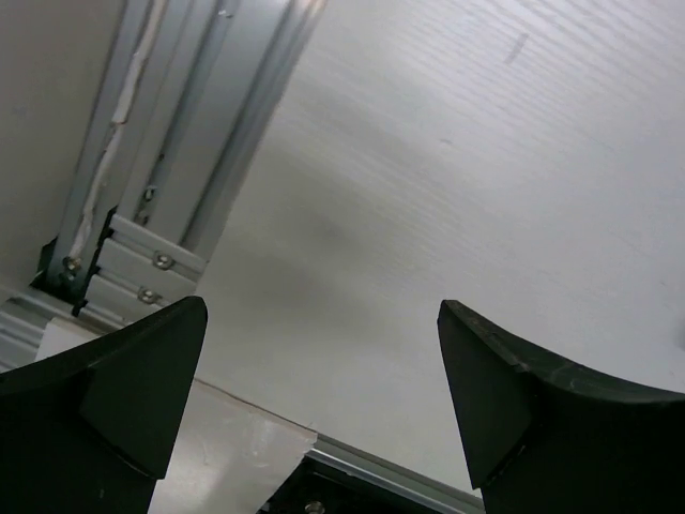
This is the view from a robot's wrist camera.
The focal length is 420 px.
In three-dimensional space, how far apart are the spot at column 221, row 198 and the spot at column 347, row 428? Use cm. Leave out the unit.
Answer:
17.6
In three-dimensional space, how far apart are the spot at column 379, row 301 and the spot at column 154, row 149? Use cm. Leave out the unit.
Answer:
14.8
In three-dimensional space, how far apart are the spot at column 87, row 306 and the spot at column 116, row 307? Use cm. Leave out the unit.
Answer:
1.9
